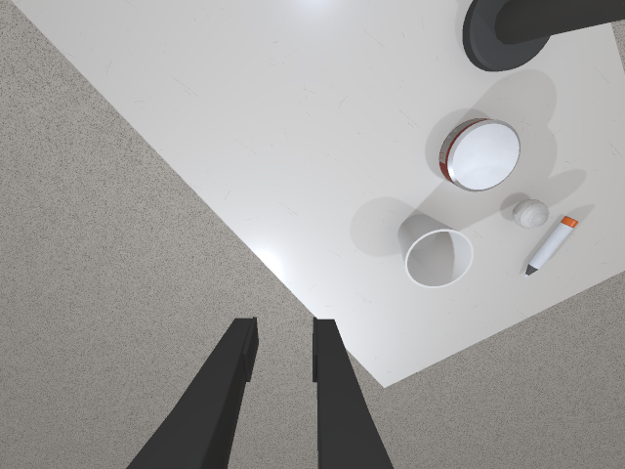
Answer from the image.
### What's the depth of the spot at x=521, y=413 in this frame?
The spot at x=521, y=413 sits about 193.6 cm away.

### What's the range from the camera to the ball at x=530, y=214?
37.9 cm, roughly.

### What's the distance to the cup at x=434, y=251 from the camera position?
Maybe 41.9 cm.

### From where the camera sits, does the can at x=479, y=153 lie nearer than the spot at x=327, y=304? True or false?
True.

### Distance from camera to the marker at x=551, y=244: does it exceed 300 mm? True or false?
True.

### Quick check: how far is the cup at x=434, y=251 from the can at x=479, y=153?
Straight line: 14.1 cm.

